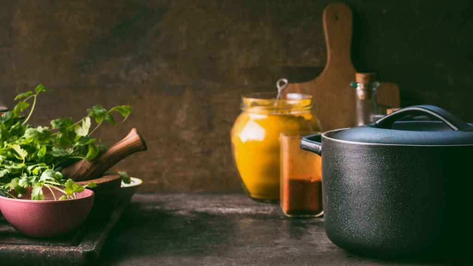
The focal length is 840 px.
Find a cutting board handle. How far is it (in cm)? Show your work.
Pixel: (338, 34)
Edges: (337, 3), (337, 66)
Apparent span = 66 - 3 = 63 px
Actual span ~ 7.9 cm
Distance = focal length * actual span / apparent span = 840 * 7.9 / 63 = 105.3 cm
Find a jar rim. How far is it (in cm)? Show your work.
Pixel: (276, 105)
Edges: (241, 102), (312, 102)
Apparent span = 312 - 241 = 71 px
Actual span ~ 8.2 cm
Distance = focal length * actual span / apparent span = 840 * 8.2 / 71 = 97.0 cm
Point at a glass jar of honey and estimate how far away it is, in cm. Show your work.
Pixel: (266, 138)
Edges: (248, 194), (288, 93)
Apparent span = sqrt((288 - 248)**2 + (194 - 93)**2) = 109 px
Actual span ~ 12.7 cm
Distance = focal length * actual span / apparent span = 840 * 12.7 / 109 = 97.9 cm
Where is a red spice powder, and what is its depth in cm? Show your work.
Pixel: (301, 196)
Edges: (281, 196), (321, 196)
Apparent span = 321 - 281 = 40 px
Actual span ~ 4.5 cm
Distance = focal length * actual span / apparent span = 840 * 4.5 / 40 = 94.5 cm
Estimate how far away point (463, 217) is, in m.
0.76
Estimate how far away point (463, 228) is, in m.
0.76
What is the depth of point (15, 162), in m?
0.87
